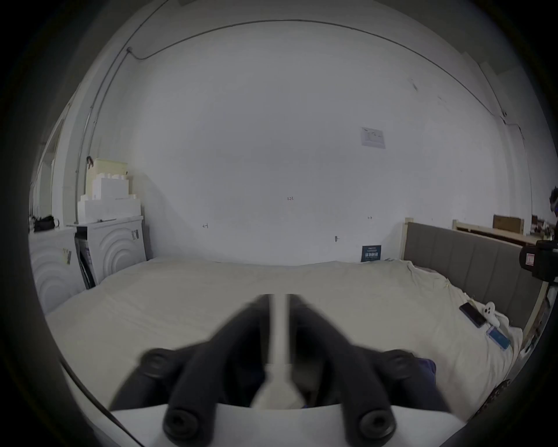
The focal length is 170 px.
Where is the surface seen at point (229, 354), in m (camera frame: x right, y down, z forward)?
(-0.020, 0.052, 0.050)

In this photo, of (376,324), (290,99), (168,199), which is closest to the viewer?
(376,324)

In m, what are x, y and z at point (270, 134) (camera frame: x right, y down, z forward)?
(-0.065, -0.646, 1.084)

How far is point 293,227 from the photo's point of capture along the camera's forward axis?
1.15 m

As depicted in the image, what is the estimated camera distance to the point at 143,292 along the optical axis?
22.71 inches

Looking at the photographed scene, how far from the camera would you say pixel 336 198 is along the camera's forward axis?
1.12m

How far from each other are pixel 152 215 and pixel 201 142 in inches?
30.46

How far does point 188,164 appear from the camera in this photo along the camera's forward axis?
113.2cm

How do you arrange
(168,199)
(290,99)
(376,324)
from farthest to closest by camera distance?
1. (168,199)
2. (290,99)
3. (376,324)

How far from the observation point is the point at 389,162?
1.06 m

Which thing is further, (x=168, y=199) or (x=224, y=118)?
(x=168, y=199)

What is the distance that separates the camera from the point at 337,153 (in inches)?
42.56

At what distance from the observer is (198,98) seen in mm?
1055

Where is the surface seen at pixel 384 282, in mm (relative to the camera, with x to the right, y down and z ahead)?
(574, 318, 749)

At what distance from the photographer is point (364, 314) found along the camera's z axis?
0.52 meters

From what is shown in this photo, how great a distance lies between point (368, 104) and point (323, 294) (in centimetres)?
146.5

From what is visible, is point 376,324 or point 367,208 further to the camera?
point 367,208

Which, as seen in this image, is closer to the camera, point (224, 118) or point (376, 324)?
point (376, 324)

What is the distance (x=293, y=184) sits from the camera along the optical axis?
112.1 centimetres

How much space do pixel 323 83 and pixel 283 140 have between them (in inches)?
26.01

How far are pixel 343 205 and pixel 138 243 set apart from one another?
164.7cm

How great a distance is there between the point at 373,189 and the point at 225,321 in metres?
1.24

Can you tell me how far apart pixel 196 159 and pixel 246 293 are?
3.467 feet
